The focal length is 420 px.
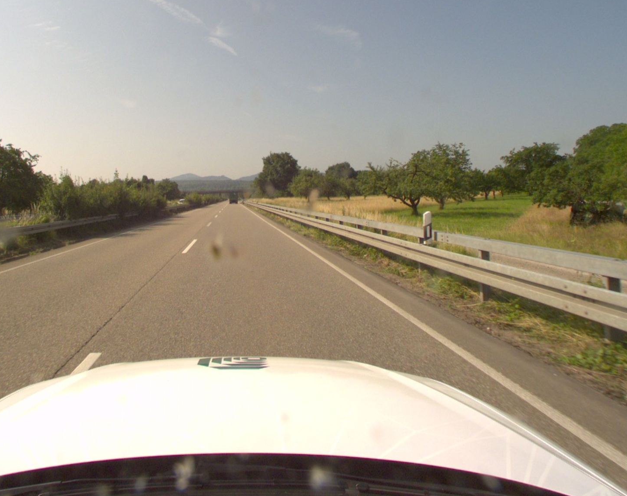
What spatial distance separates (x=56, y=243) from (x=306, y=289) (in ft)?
39.3

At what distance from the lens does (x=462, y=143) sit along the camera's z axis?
270ft

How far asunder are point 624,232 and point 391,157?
22.8 meters

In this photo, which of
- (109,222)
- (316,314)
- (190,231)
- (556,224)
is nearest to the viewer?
(316,314)

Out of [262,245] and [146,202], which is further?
[146,202]

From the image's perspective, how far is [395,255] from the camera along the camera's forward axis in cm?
1060

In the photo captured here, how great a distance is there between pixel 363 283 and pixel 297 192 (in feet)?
237

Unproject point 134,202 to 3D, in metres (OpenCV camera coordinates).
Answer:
(-12.18, -2.93, 26.68)

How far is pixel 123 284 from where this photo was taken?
23.8 feet

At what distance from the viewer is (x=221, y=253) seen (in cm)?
1149

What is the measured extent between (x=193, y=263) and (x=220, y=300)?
3864 mm

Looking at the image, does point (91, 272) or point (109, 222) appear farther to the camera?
point (109, 222)

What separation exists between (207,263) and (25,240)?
8.01 m

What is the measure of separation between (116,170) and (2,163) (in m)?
29.4

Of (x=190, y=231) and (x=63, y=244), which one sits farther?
(x=190, y=231)

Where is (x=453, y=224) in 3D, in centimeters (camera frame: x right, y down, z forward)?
(932, -175, 3208)

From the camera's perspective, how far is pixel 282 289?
7.28 m

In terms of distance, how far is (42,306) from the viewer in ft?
18.3

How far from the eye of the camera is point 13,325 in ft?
15.3

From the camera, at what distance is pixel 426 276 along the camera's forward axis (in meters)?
8.35

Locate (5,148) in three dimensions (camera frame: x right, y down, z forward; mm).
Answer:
(-36538, -11384, 43057)

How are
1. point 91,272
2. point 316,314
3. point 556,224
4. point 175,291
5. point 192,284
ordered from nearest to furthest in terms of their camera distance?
1. point 316,314
2. point 175,291
3. point 192,284
4. point 91,272
5. point 556,224

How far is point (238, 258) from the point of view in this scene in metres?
10.7
